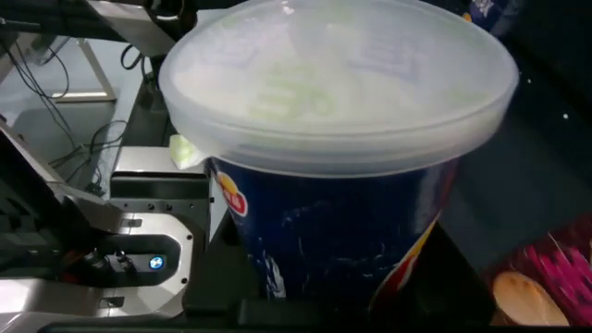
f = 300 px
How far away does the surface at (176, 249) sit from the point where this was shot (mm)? 380 millimetres
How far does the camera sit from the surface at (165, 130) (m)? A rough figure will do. 0.47 metres
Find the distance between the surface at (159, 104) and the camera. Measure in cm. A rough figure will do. 51 centimetres
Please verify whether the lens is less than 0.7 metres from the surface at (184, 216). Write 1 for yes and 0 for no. 1
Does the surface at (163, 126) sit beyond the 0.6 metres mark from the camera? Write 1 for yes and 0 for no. 0
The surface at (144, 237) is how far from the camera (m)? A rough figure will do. 0.38 metres
